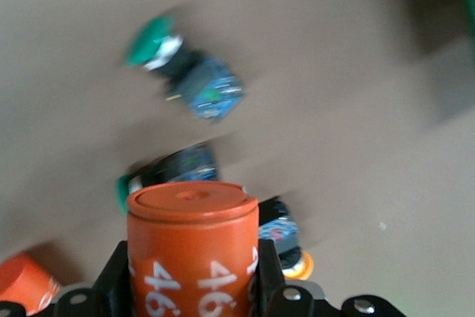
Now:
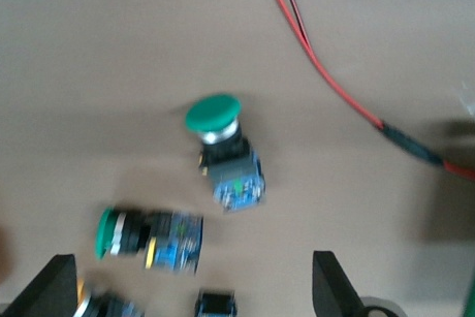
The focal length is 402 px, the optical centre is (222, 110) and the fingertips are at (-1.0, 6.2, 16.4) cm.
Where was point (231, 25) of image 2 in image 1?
out of view
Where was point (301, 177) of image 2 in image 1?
[271, 57]
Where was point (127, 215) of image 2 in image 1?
[141, 175]
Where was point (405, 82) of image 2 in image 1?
out of view
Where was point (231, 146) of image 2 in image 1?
[182, 60]
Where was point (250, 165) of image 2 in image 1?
[209, 69]
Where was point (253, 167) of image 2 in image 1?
[213, 70]
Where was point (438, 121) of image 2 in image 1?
out of view
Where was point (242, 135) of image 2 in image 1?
[189, 47]
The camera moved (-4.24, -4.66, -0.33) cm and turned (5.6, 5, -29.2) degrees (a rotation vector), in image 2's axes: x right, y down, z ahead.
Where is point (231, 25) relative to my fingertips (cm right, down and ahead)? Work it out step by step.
Match in image 1: out of view, so can't triangulate
Estimated depth ~ 26.2 cm
Right of the camera = (x - centre x) * depth / focal length = (231 - 222) * 26.2 / 402 = 0.6 cm
Down from the camera = (y - centre y) * depth / focal length = (25 - 110) * 26.2 / 402 = -5.5 cm
From the fingertips = (right, down, depth) - fingertips = (0.6, -5.5, 26.2) - (-1.0, 6.2, 16.4) = (1.6, -11.7, 9.8) cm
Between the fingers? no
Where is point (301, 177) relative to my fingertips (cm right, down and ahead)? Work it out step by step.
Match in image 1: (271, 57)
Lens distortion: small
With the camera's turn undone = (271, 57) rotated by (-5.6, -5, 29.2) degrees = (247, 117)
Shift in y = 117 - 177 = -60 px
Pixels from centre = 117 - 110 = 7 px
Depth = (focal length * move down - pixels from centre * move ahead) / shift = (402 * (-4.66) - 7 * (-0.33)) / (-60) = (-1873.32 - (-2.31)) / (-60) = -1871.01 / (-60) = 31.2 cm
Right of the camera = (x - centre x) * depth / focal length = (301 - 222) * 31.2 / 402 = 6.1 cm
Down from the camera = (y - centre y) * depth / focal length = (177 - 110) * 31.2 / 402 = 5.2 cm
From the fingertips = (right, down, depth) - fingertips = (6.1, 5.2, 31.2) - (-1.0, 6.2, 16.4) = (7.1, -1.0, 14.8) cm
Between the fingers? no
